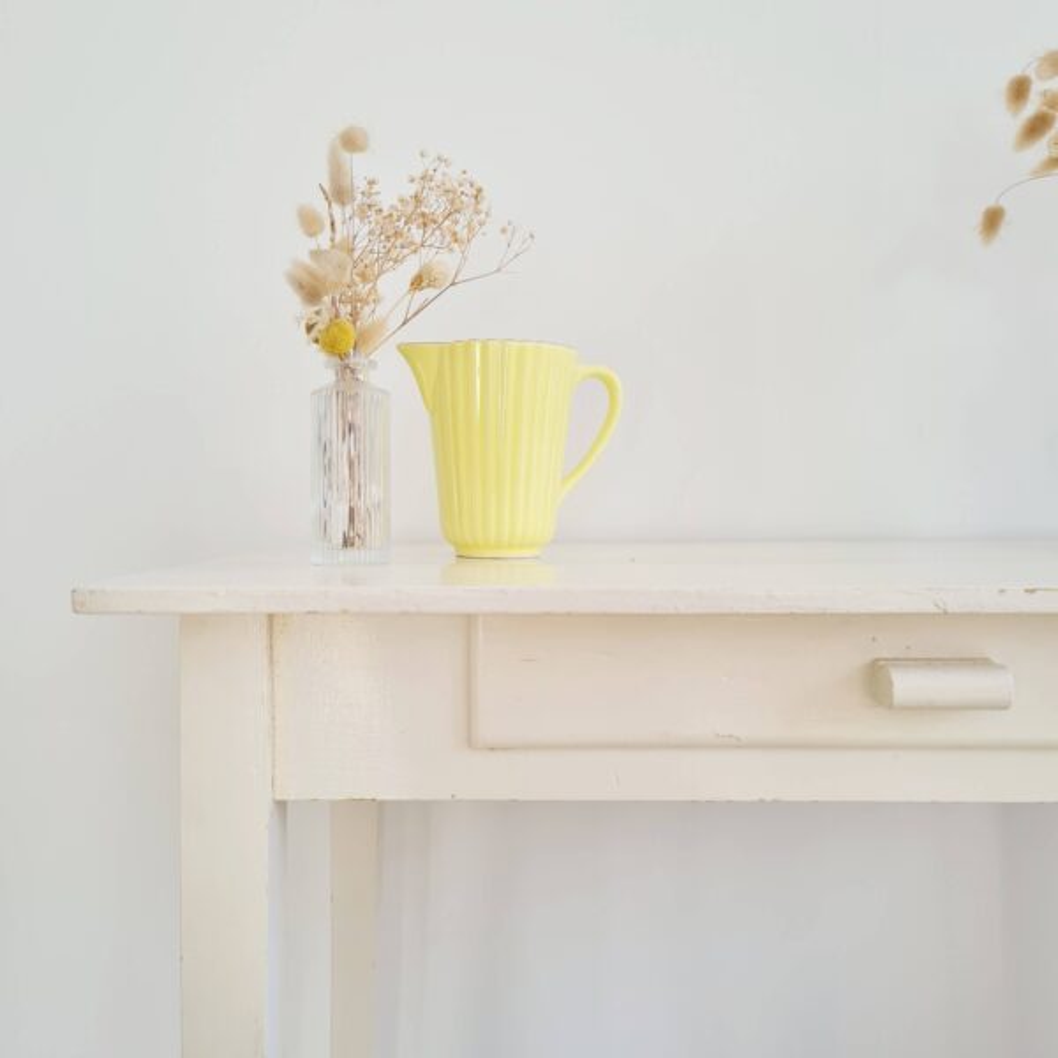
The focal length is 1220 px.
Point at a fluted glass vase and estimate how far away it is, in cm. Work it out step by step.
Position in the image: (351, 468)
Edges: (350, 563), (353, 357)
Apparent size = √((353 − 350)² + (563 − 357)²) = 206 px
Physical size ≈ 14.3 cm
Depth = focal length × physical size / apparent size = 1220 × 14.3 / 206 = 84.7 cm
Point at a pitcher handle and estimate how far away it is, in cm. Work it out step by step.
Position in the image: (603, 429)
Edges: (565, 498), (609, 369)
Apparent size = √((609 − 565)² + (498 − 369)²) = 136 px
Physical size ≈ 10.2 cm
Depth = focal length × physical size / apparent size = 1220 × 10.2 / 136 = 91.5 cm
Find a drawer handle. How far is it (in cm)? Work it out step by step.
Position in the image: (942, 683)
Edges: (873, 681), (1013, 686)
Apparent size = √((1013 − 873)² + (686 − 681)²) = 140 px
Physical size ≈ 7.9 cm
Depth = focal length × physical size / apparent size = 1220 × 7.9 / 140 = 68.8 cm
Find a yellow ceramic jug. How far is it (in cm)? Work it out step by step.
Position in the image: (503, 438)
Edges: (501, 341), (505, 558)
Apparent size = √((505 − 501)² + (558 − 341)²) = 217 px
Physical size ≈ 15.3 cm
Depth = focal length × physical size / apparent size = 1220 × 15.3 / 217 = 86.0 cm
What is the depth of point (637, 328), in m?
1.088
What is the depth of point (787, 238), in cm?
108.1
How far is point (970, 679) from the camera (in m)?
0.695
